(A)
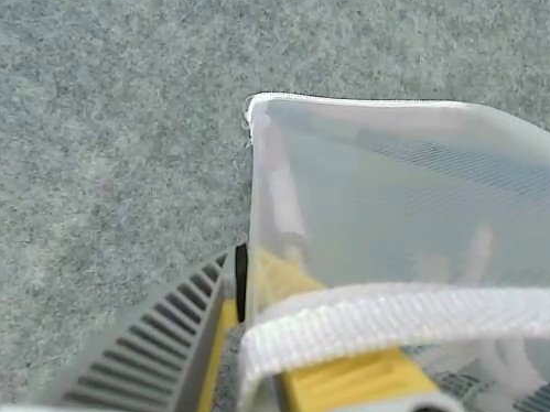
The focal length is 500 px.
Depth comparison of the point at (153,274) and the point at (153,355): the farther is the point at (153,274).
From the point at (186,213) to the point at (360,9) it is 0.153 metres.
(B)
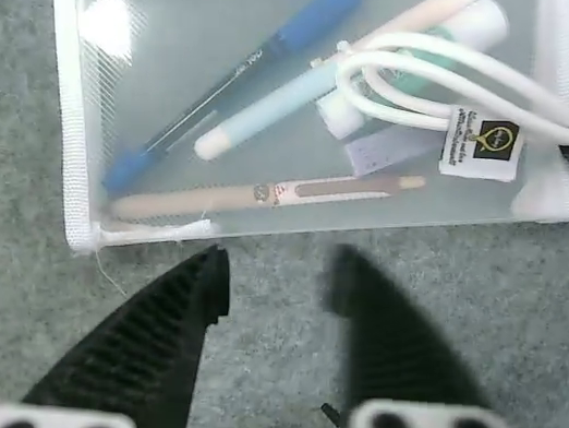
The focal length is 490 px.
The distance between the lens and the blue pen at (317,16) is 0.213 metres.
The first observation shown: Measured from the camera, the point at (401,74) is 0.289 metres away.
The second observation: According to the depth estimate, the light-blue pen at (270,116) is 0.221 metres from the camera.
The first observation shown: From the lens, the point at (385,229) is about 0.203 metres away.
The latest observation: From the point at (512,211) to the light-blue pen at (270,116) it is 0.120 metres.
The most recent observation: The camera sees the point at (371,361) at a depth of 0.093 metres.
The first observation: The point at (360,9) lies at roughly 0.283 metres from the camera.
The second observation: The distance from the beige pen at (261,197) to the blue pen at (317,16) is 0.083 metres.
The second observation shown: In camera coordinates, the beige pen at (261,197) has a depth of 0.227 metres.
